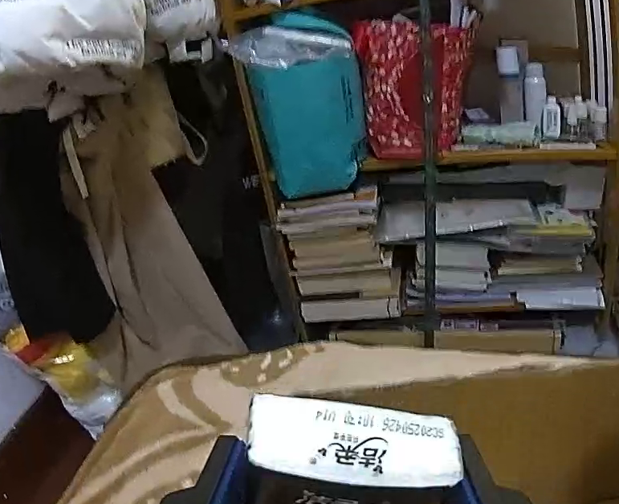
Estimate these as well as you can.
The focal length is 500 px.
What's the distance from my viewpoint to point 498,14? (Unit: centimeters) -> 94.1
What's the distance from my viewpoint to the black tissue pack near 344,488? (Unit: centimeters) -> 8.9
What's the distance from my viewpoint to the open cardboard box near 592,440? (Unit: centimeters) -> 21.2
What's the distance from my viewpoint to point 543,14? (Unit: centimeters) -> 90.4
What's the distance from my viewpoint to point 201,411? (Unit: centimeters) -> 40.7
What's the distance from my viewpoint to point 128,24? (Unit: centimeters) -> 58.6
